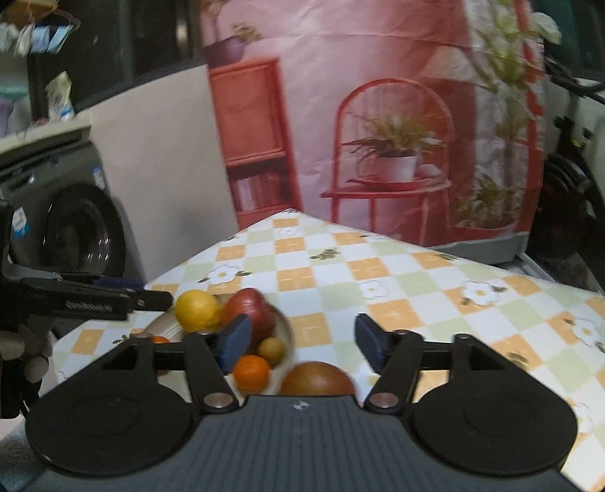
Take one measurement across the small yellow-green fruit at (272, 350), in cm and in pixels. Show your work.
Actual size ≈ 2.9 cm
Edge pixels: (262, 340), (283, 360)
Size in pixels = sqrt((283 - 262)^2 + (360 - 340)^2) = 29 px
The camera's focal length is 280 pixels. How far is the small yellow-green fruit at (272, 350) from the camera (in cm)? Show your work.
Depth = focal length * actual size / size in pixels = 280 * 2.9 / 29 = 28.0 cm
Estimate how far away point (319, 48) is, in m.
0.65
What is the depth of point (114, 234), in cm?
101.5
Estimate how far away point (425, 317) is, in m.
0.31
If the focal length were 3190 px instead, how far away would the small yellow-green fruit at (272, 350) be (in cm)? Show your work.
Depth = focal length * actual size / size in pixels = 3190 * 2.9 / 29 = 319.0 cm
